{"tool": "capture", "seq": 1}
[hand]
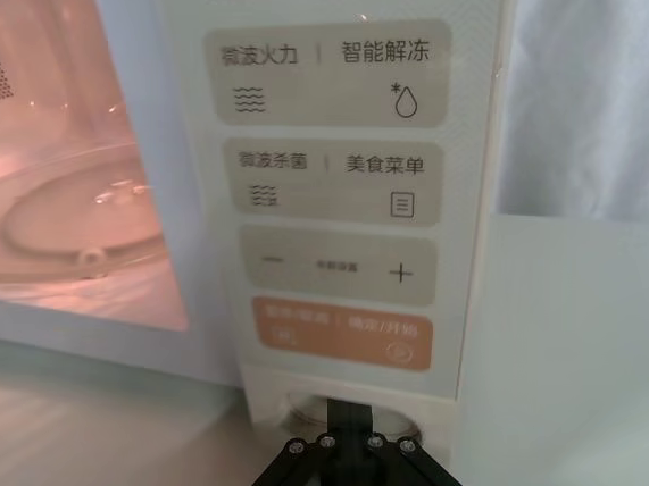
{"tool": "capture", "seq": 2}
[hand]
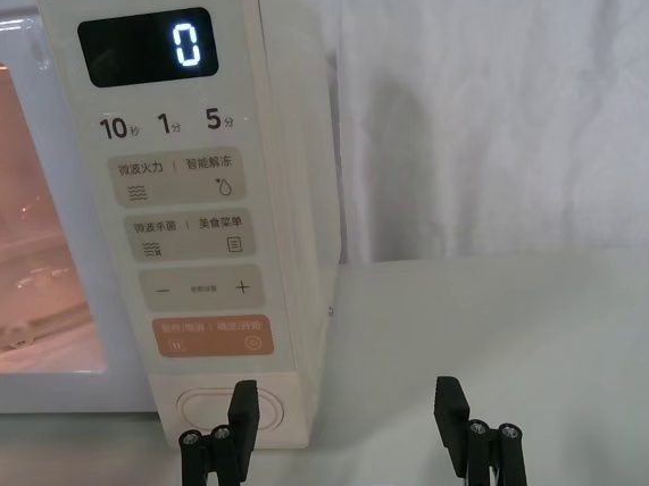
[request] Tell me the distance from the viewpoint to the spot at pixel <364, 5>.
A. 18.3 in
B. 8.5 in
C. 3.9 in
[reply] A
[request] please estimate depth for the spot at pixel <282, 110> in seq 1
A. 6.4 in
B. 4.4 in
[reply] B
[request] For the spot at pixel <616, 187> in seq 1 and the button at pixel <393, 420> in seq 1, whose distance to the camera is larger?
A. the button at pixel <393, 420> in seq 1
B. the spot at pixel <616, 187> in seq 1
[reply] B
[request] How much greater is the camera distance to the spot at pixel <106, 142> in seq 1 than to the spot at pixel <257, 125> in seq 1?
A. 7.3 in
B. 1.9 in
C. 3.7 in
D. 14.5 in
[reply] D
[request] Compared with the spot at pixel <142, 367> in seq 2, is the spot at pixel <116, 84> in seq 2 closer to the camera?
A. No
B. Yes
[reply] B
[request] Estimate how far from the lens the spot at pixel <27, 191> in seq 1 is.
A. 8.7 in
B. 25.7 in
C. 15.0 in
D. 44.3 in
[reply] C
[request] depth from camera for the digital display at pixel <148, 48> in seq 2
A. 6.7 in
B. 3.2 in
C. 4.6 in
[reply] A
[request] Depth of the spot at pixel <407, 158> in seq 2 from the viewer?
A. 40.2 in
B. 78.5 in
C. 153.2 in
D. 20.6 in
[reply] D
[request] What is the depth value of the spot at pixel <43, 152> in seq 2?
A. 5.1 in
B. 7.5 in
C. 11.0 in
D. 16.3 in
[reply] B
